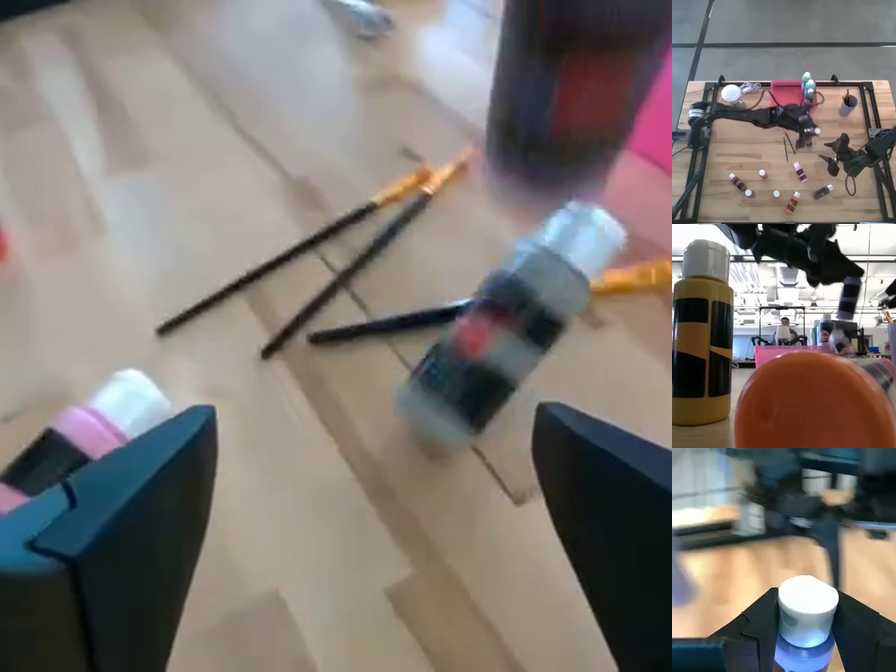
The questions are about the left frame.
Q1. What's the approach distance from the fingertips to the brushes at column 350, row 273?
[A] 40 cm
[B] 19 cm
A1. B

